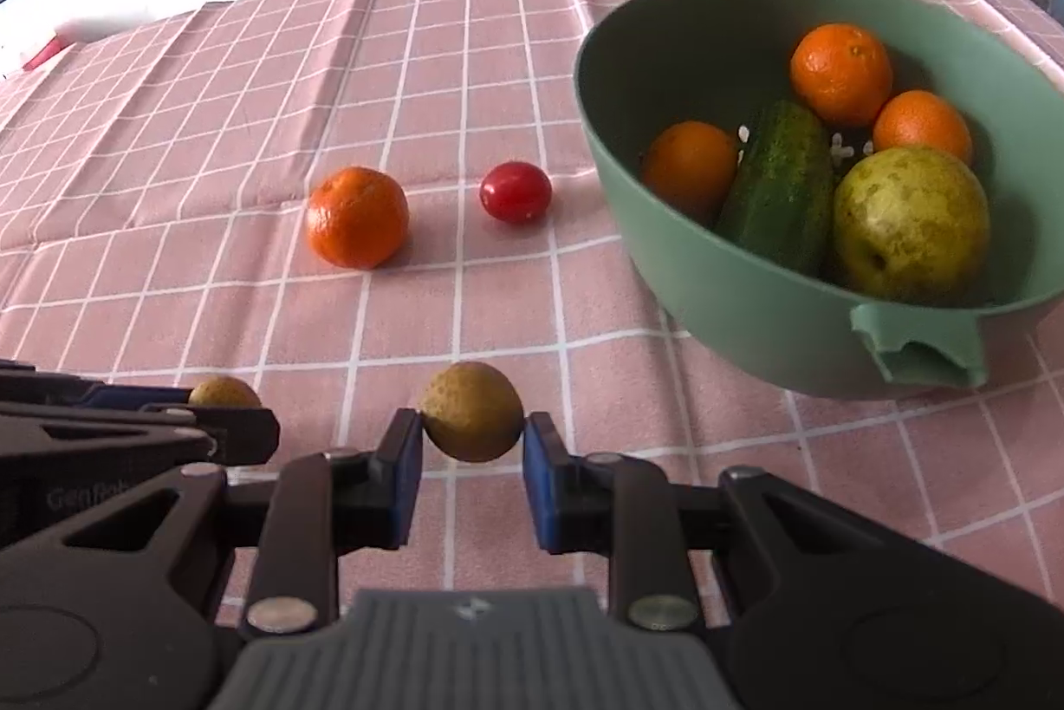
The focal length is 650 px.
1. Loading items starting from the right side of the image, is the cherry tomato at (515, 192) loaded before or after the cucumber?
after
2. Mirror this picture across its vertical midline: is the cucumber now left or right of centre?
left
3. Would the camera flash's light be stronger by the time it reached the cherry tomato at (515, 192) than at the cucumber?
no
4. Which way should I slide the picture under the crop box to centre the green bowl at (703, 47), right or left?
left
